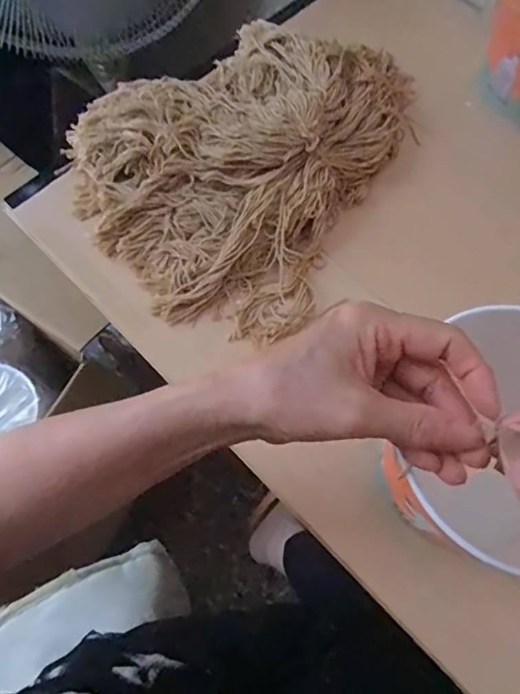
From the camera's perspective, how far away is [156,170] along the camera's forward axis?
50.6cm

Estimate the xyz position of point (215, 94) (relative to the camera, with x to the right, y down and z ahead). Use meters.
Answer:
(-0.046, -0.259, 0.530)

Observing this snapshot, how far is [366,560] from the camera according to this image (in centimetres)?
41.8

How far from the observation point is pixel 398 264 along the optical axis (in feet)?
1.845

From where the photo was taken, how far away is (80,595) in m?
0.628

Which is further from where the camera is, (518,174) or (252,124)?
(518,174)

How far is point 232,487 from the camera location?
1.132 m

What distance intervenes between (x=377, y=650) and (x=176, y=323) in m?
0.358

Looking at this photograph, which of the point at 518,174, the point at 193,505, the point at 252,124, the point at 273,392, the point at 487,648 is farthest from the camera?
the point at 193,505

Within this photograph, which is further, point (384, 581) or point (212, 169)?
point (212, 169)

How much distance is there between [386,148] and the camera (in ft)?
1.719

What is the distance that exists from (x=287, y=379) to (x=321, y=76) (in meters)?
0.380

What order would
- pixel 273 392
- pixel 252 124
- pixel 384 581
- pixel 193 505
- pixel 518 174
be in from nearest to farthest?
pixel 273 392 < pixel 384 581 < pixel 252 124 < pixel 518 174 < pixel 193 505

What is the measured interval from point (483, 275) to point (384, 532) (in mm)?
304

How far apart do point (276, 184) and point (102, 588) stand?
518mm

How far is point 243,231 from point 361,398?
27.0 centimetres

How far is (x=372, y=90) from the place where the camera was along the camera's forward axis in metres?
0.532

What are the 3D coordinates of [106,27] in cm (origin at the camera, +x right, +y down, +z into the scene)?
(-21.4, -44.5, 72.1)

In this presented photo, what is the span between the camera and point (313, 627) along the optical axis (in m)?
0.508

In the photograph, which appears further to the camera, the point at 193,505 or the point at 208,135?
the point at 193,505

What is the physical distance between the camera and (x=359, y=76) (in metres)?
0.529

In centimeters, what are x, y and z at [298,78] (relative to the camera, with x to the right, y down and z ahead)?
(4.0, -27.5, 53.0)

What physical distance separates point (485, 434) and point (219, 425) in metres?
0.138
